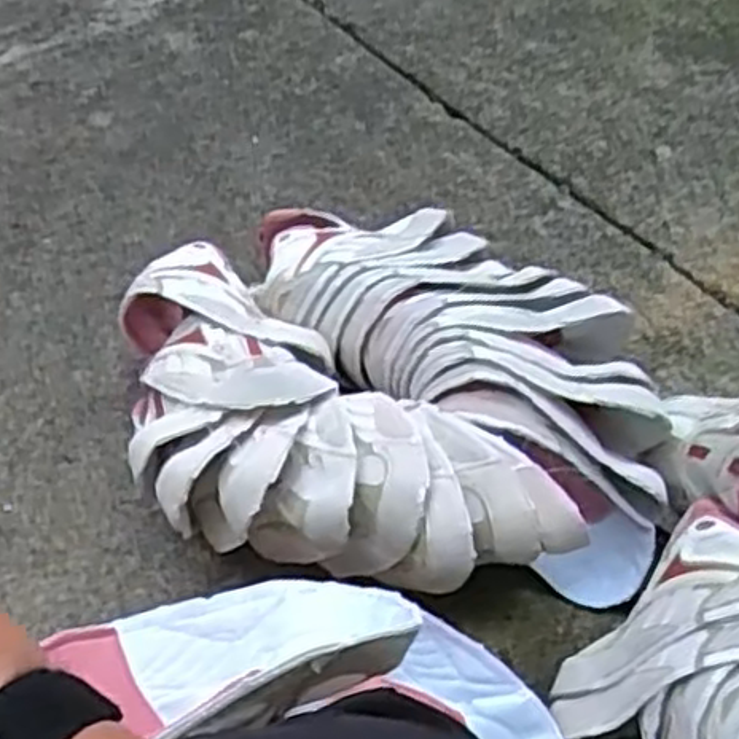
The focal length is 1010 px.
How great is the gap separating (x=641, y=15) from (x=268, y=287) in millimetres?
888

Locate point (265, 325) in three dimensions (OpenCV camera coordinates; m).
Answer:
(-0.098, -0.041, 0.955)

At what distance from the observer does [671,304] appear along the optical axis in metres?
1.121

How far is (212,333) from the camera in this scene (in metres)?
0.930

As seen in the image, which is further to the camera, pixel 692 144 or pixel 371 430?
pixel 692 144

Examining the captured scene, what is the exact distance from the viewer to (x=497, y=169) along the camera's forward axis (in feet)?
4.242

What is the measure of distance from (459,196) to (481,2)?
0.490 meters

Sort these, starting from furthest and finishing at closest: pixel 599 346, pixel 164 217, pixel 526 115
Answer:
1. pixel 526 115
2. pixel 164 217
3. pixel 599 346

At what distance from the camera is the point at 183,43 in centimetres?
153.0

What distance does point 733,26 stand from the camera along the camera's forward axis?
154.7 centimetres

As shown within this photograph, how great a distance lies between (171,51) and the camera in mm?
1511

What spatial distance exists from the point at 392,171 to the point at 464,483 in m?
0.630

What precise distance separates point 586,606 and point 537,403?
189 millimetres

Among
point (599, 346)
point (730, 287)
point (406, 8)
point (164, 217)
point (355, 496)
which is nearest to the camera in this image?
point (355, 496)

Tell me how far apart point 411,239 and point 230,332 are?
0.223m

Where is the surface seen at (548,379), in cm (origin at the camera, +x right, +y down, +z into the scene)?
(14.9, 0.9, 84.1)

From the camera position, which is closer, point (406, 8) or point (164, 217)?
point (164, 217)

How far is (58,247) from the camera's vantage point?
1.230 metres

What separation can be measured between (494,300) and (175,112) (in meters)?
0.654

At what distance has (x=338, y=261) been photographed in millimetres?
983

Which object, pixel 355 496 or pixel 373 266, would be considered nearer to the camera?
pixel 355 496

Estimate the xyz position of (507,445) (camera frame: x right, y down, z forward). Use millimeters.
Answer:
(110, 61, 807)

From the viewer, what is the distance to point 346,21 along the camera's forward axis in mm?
1568
